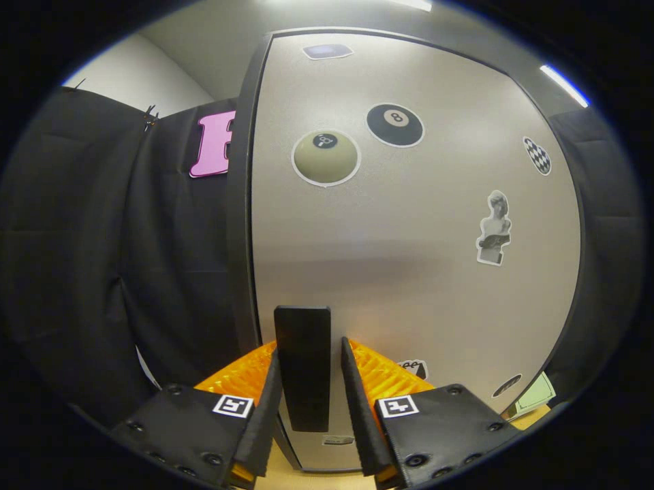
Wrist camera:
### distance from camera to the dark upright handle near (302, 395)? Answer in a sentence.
It's roughly 11.1 cm from the lens.

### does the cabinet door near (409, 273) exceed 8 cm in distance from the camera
yes

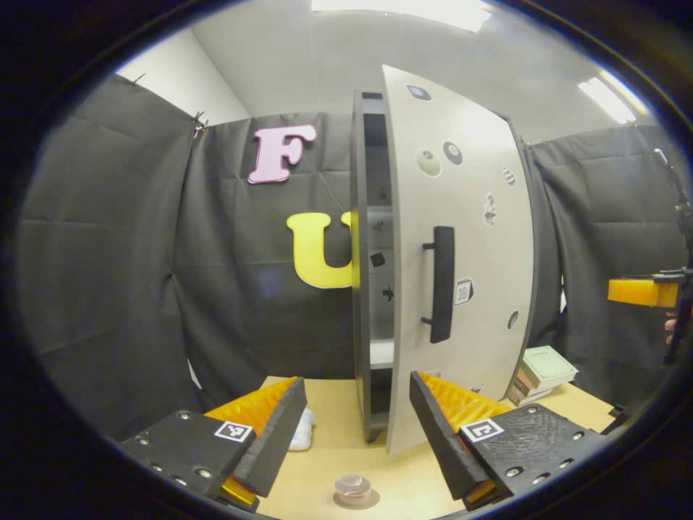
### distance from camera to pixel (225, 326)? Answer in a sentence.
It's roughly 83.8 cm from the lens.

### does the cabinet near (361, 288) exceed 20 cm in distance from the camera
yes

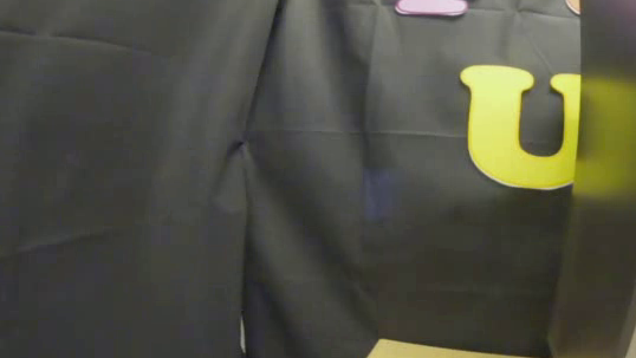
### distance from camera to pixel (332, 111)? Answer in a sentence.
It's roughly 97.6 cm from the lens.

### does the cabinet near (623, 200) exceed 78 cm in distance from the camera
no

